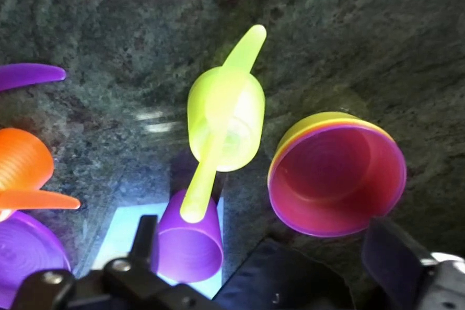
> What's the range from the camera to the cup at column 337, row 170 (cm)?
Around 39.2 centimeters.
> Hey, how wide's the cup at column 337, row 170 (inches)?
Around 4.9 inches.
